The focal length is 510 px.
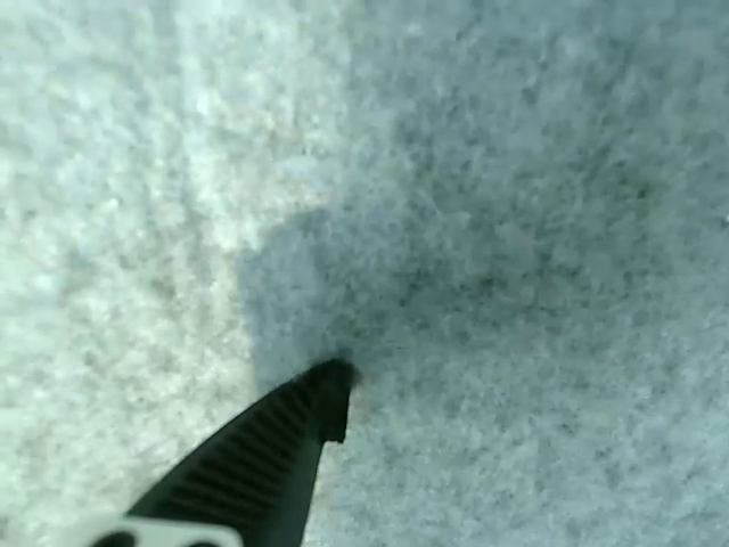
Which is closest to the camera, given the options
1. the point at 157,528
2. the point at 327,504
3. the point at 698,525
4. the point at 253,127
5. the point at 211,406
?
the point at 157,528

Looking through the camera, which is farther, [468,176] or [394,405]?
[394,405]

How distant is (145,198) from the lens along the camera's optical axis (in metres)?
0.094

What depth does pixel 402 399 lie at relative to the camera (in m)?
0.126

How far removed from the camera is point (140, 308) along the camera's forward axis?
10.3cm

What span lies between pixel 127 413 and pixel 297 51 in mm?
84

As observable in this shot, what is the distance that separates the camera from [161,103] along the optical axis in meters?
0.088

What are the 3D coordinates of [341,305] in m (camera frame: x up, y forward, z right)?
(-0.007, 0.112, -0.009)

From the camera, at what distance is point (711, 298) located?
0.129 metres

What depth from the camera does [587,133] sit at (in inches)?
4.10

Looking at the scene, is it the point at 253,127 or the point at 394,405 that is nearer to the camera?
the point at 253,127

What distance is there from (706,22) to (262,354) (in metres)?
0.112

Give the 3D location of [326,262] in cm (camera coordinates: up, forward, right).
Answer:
(0.2, 10.7, -1.1)

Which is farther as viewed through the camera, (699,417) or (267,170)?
(699,417)

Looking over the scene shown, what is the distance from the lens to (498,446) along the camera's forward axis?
14.0 centimetres

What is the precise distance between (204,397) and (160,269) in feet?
0.106

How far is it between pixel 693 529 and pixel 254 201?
0.184m

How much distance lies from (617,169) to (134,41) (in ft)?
0.310

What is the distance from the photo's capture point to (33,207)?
0.089 m

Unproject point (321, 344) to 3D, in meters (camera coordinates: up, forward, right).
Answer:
(-0.016, 0.115, -0.013)

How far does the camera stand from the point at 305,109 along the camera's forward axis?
0.092 metres

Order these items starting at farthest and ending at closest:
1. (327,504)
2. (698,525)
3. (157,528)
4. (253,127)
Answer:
(698,525) → (327,504) → (253,127) → (157,528)

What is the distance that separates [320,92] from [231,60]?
1.6cm
